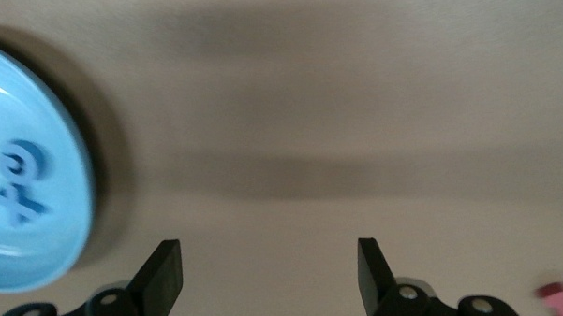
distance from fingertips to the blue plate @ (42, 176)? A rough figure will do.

0.20 m

